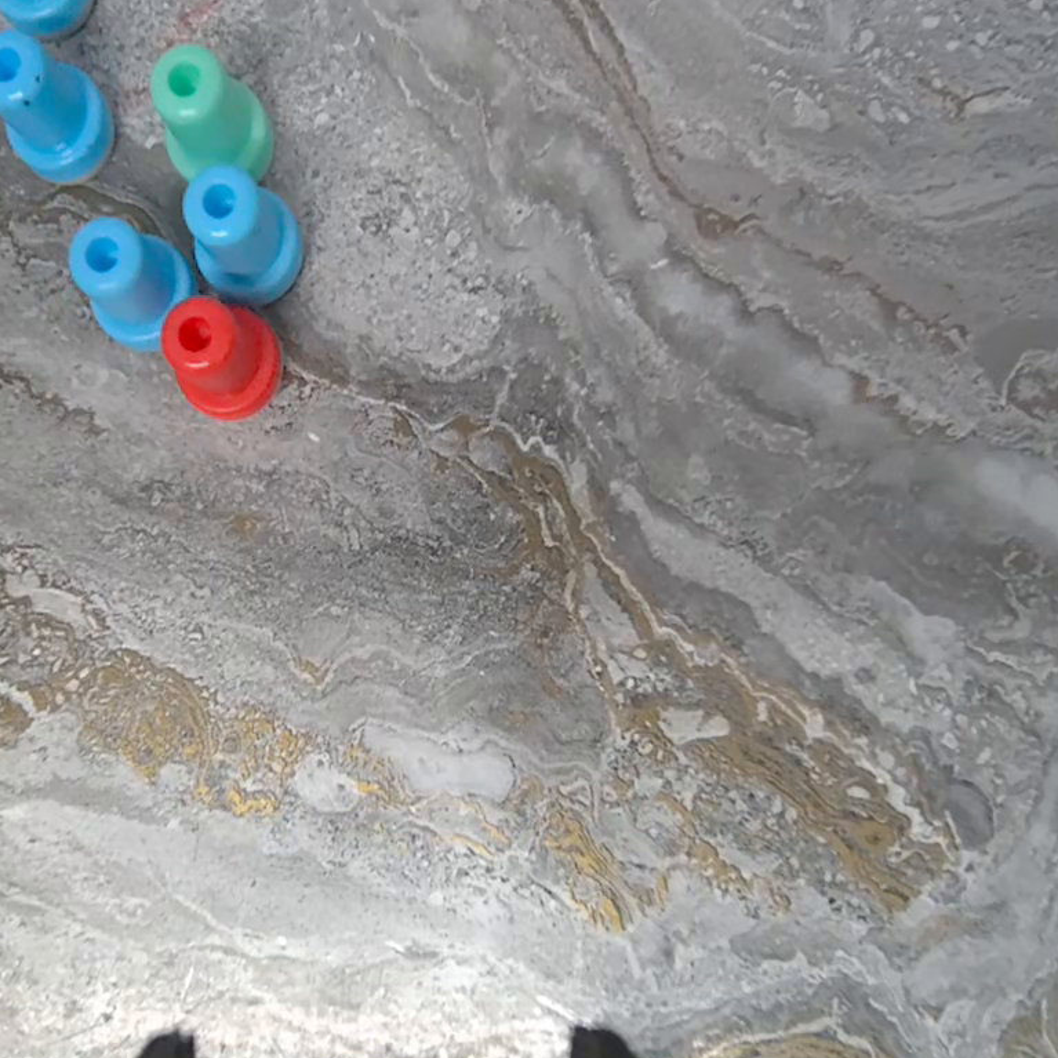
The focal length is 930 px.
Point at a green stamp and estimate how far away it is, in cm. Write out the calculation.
Pixel: (210, 119)
Endpoints: (163, 128), (260, 102)
Size in the image = sqrt((260 - 163)^2 + (128 - 102)^2) = 100 px
True size: about 2.5 cm
Depth = focal length * true size / size in the image = 930 * 2.5 / 100 = 23.2 cm
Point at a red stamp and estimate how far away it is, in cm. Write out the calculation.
Pixel: (224, 359)
Endpoints: (193, 298), (256, 413)
Size in the image = sqrt((256 - 193)^2 + (413 - 298)^2) = 131 px
True size: about 3.2 cm
Depth = focal length * true size / size in the image = 930 * 3.2 / 131 = 22.7 cm
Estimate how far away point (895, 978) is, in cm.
22.1
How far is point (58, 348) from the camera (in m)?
0.246
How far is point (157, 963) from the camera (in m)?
0.238
